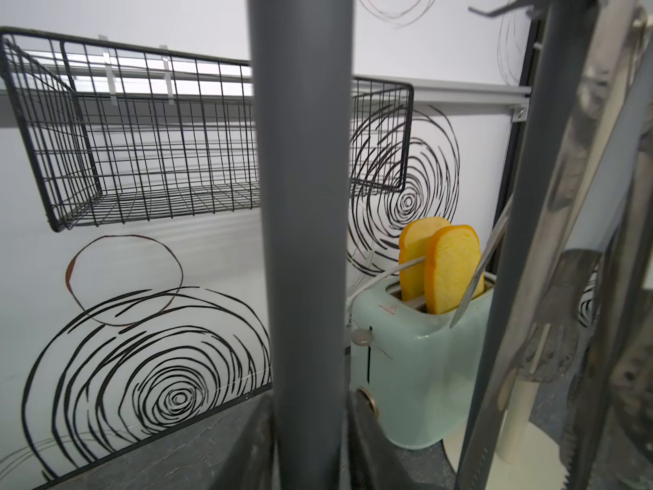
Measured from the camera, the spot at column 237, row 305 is 41.9 cm away.
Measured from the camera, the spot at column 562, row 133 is 12.9 cm away.
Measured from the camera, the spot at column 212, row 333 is 40.6 cm away.
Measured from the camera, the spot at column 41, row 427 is 31.2 cm away.
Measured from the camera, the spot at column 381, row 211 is 52.4 cm away.
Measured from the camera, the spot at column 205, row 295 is 38.8 cm away.
